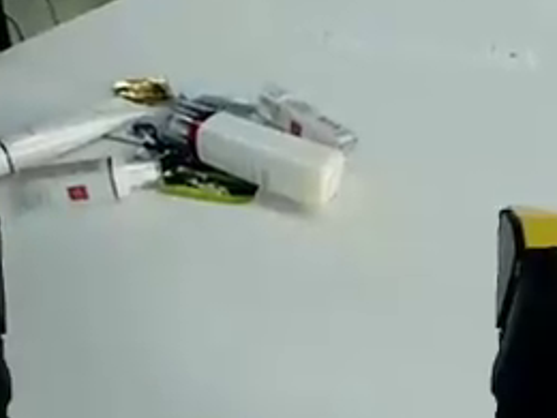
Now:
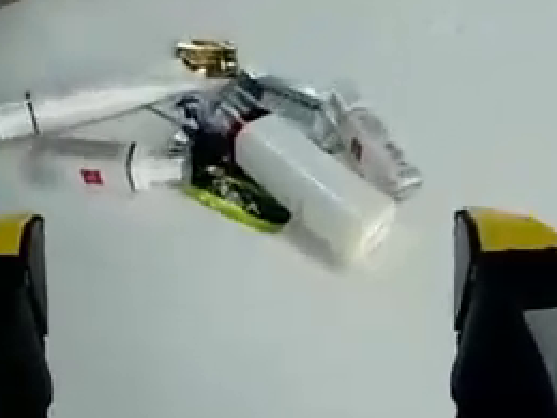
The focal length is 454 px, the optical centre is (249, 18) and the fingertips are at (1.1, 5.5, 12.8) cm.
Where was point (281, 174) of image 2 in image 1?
[243, 155]
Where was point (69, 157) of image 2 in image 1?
[55, 177]
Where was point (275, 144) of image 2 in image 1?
[232, 134]
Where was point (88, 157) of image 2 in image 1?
[74, 174]
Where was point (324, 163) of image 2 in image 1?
[277, 138]
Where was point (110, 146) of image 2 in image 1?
[90, 163]
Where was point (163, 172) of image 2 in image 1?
[142, 175]
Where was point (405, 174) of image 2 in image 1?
[341, 134]
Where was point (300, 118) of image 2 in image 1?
[241, 120]
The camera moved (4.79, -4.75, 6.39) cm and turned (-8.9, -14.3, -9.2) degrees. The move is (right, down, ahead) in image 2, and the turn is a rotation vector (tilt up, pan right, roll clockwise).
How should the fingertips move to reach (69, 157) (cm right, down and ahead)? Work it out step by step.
Same point in image 1: (55, 177)
Lens distortion: too large to triangulate
Depth by eye ≈ 29.8 cm
Right of the camera ≈ -12.9 cm
Down from the camera ≈ 10.0 cm
From the fingertips = (right, down, depth) - fingertips = (-12.9, 10.0, 29.8) - (1.1, 5.5, 12.8) = (-14.0, 4.5, 17.0) cm
Between the fingers? no
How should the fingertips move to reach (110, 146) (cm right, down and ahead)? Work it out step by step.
Same point in image 1: (90, 163)
Lens distortion: too large to triangulate
Depth by eye ≈ 30.9 cm
Right of the camera ≈ -10.1 cm
Down from the camera ≈ 9.3 cm
From the fingertips = (right, down, depth) - fingertips = (-10.1, 9.3, 30.9) - (1.1, 5.5, 12.8) = (-11.2, 3.8, 18.1) cm
Between the fingers? no
